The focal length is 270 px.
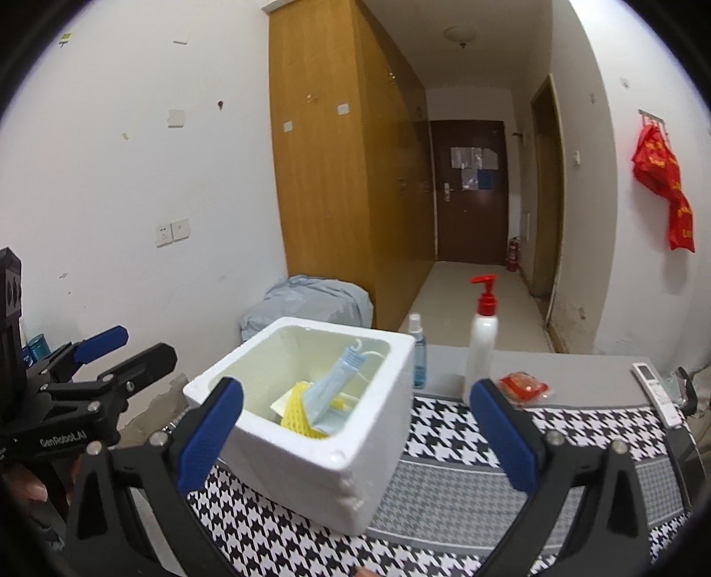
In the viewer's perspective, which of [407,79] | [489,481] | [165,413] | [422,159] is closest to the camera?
[489,481]

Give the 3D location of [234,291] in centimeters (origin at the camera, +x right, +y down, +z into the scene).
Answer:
(-63.8, -5.5, 132.5)

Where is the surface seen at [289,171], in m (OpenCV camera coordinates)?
(-0.399, -0.770, 1.450)

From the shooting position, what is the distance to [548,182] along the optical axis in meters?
1.926

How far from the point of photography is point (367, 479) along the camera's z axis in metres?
0.184

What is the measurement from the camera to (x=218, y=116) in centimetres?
100.8

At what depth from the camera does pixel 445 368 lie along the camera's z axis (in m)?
0.475

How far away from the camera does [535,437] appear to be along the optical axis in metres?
0.064

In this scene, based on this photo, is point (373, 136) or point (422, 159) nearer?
point (373, 136)

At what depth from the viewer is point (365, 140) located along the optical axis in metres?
1.245

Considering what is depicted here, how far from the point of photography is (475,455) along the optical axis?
29.1 cm

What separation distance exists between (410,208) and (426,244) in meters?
0.887

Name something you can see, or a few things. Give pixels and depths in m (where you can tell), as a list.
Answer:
- remote (658, 391)
- red packet (525, 384): 0.363 m
- mask (338, 377): 0.256 m
- white pump bottle (482, 351): 0.334 m
- net (296, 413)
- small blue spray bottle (418, 351)

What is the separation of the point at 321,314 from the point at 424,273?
2029 mm

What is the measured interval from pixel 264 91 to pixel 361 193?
0.946 meters

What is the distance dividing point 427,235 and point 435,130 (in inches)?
63.21

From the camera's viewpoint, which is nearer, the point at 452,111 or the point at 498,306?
the point at 498,306

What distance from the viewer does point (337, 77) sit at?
1.103 m
